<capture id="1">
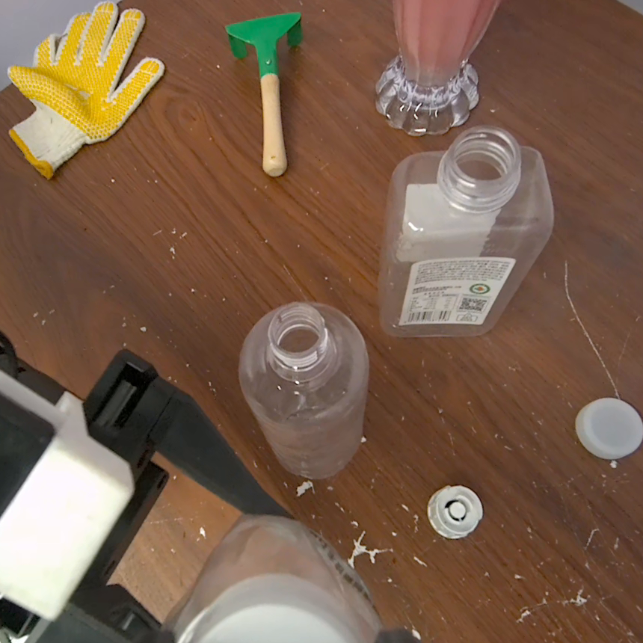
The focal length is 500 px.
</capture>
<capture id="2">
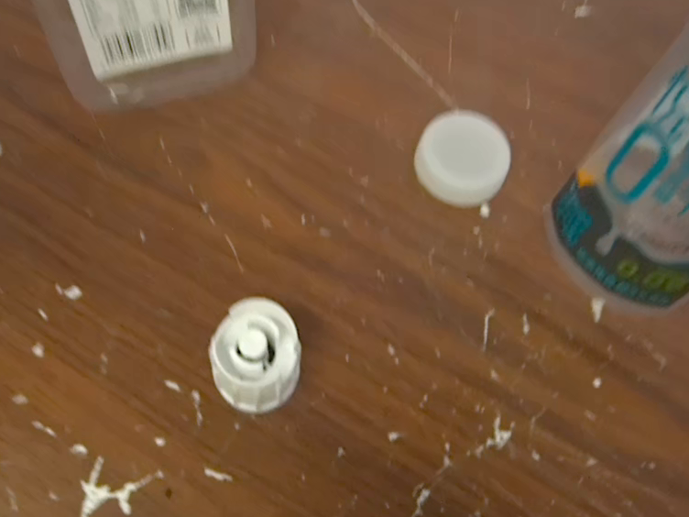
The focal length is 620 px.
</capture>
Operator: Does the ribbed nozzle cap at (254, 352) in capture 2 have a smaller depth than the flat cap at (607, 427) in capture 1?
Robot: yes
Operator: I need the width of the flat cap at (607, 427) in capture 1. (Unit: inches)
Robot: 1.9 inches
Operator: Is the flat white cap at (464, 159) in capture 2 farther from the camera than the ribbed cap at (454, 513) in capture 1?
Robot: no
